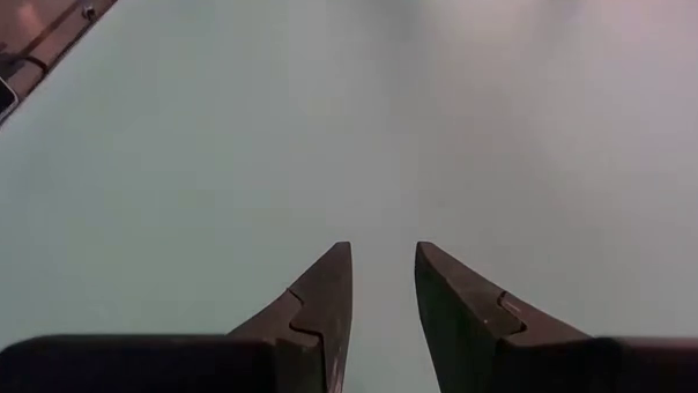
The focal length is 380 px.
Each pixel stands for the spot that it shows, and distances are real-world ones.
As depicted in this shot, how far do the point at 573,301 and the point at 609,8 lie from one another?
361mm

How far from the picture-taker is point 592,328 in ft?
0.568

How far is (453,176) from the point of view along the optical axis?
0.243 meters

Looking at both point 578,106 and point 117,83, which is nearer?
point 578,106

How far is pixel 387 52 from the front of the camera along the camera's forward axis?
34.9 cm

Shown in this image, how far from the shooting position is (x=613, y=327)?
0.568ft

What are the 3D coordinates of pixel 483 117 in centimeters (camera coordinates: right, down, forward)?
(10.1, -5.9, 28.1)

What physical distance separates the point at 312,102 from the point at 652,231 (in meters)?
0.240

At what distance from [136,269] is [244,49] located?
0.244m

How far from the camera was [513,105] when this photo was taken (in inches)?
11.39

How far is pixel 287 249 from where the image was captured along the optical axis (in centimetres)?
21.1

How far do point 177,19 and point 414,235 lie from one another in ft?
1.229

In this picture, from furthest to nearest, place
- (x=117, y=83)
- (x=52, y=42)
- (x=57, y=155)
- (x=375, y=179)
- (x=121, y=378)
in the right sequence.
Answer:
(x=52, y=42)
(x=117, y=83)
(x=57, y=155)
(x=375, y=179)
(x=121, y=378)

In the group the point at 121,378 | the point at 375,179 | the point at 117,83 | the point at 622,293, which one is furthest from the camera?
the point at 117,83

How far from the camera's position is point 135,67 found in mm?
350

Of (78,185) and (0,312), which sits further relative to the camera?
(78,185)

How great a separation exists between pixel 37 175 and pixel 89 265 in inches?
4.06

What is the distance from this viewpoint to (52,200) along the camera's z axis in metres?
0.244

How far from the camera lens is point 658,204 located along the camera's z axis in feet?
0.722

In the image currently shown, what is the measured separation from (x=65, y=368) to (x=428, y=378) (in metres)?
0.155

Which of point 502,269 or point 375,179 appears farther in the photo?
point 375,179

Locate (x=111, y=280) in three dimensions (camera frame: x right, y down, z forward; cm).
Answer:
(-13.0, 4.6, 20.3)

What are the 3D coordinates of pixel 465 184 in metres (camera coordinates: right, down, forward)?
(0.074, -0.008, 0.238)
